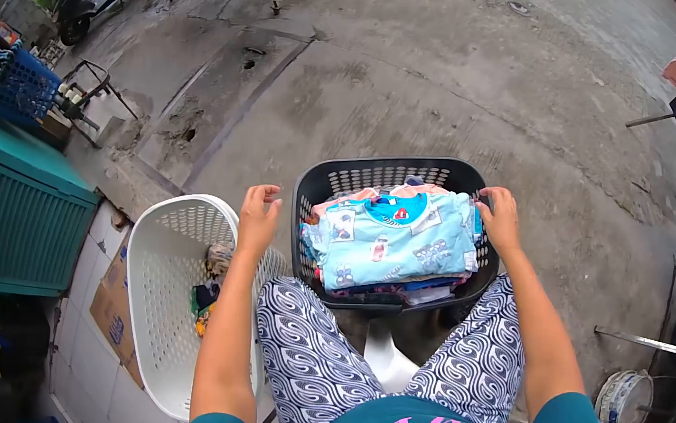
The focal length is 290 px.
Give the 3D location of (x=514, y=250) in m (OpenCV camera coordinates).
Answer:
(0.271, 0.053, 0.389)

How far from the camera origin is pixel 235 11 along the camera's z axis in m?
1.528

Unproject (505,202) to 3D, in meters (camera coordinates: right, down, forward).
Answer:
(0.284, -0.022, 0.439)

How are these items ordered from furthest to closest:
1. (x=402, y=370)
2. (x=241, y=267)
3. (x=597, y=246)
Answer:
1. (x=597, y=246)
2. (x=402, y=370)
3. (x=241, y=267)

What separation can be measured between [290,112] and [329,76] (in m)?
0.260

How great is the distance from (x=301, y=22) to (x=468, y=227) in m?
1.457

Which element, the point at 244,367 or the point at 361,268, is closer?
the point at 244,367

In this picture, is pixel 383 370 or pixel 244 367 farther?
pixel 383 370

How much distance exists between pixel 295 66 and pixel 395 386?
1.326 metres

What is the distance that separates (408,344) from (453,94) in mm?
1039

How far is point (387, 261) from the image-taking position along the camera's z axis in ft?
1.745

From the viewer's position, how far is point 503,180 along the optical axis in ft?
3.304

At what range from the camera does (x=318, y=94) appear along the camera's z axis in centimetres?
119.7

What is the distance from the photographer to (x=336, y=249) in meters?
0.572

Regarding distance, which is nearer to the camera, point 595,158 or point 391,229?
point 391,229

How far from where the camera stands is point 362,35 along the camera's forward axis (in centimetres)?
132.5

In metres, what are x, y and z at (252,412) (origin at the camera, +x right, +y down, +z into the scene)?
(-0.107, 0.233, 0.276)

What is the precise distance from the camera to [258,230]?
1.429 feet

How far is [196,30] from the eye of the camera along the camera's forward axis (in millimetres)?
1496

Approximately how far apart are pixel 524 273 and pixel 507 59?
1385mm

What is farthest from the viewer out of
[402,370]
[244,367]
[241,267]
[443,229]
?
[443,229]

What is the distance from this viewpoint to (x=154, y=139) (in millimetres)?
1199

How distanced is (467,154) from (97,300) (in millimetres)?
1713
